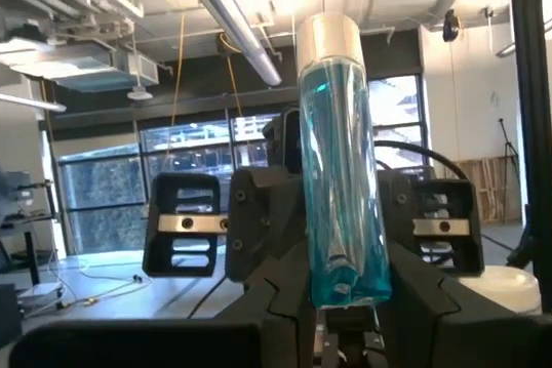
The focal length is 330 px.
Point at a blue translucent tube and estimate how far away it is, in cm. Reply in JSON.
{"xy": [350, 280], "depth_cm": 7.9}
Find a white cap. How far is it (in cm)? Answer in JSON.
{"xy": [327, 33], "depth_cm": 10.1}
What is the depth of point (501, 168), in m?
4.775
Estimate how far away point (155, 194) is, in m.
0.179
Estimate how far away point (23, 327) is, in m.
3.218
